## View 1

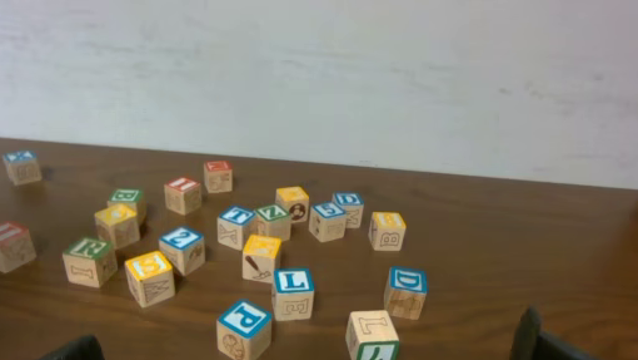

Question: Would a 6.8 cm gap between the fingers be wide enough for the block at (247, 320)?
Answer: Yep.

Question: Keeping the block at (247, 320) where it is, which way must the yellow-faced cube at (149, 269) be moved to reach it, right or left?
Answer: right

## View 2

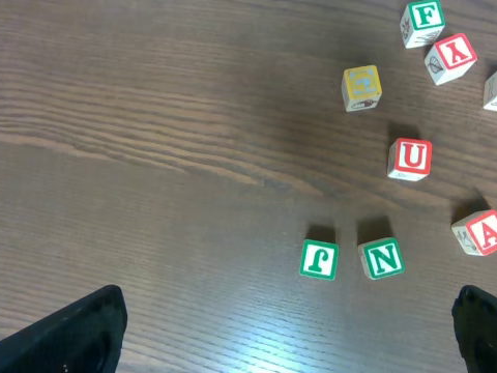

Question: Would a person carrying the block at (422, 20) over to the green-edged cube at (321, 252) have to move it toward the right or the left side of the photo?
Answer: left

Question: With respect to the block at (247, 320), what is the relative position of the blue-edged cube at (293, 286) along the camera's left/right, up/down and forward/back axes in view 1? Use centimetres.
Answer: right 3.2 / up 1.8 / forward 3.7

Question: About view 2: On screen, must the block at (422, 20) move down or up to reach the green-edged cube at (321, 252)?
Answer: down

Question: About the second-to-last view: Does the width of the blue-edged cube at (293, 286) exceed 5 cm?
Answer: Nope.

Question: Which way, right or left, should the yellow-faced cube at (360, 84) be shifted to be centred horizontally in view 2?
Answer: left

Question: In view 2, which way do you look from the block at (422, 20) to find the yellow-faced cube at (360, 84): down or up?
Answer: down

